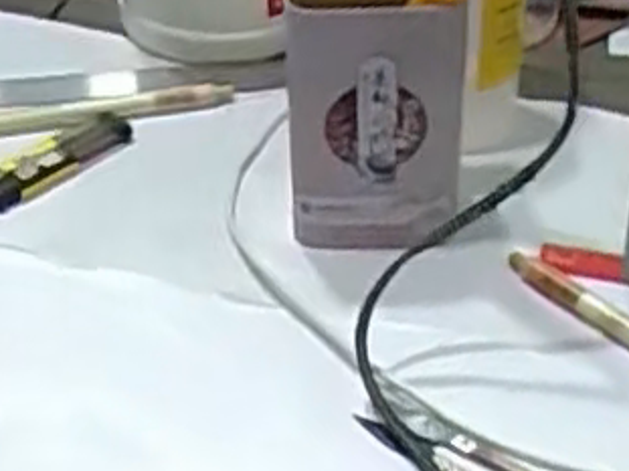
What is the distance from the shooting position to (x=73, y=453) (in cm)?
46.8

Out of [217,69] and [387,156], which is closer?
[387,156]

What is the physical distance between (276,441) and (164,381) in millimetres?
51

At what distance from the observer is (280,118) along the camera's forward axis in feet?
2.164

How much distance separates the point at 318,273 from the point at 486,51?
0.438 feet

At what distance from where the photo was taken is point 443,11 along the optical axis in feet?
1.643

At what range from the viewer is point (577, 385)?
0.489 m

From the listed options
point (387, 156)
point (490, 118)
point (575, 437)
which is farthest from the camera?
point (490, 118)

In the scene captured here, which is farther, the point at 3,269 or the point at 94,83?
the point at 94,83

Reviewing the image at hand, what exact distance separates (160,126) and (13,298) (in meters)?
0.155

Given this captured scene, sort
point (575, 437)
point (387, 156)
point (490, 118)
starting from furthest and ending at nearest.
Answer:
1. point (490, 118)
2. point (387, 156)
3. point (575, 437)

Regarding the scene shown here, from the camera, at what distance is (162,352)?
19.44 inches

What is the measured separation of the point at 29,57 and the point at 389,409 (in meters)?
0.325

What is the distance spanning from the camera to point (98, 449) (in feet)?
1.532

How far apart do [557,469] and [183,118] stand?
295mm

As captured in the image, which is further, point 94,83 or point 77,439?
point 94,83

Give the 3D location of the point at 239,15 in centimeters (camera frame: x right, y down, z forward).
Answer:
(-4.0, -11.9, 67.3)

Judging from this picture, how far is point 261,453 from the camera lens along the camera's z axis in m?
0.463

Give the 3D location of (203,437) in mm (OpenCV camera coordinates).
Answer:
(-42, 76, 465)

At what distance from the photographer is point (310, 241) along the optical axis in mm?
561

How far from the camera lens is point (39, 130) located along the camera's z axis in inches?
25.04

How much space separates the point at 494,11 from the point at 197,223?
0.548 ft

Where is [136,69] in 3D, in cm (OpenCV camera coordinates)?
(-9.8, -9.1, 68.7)
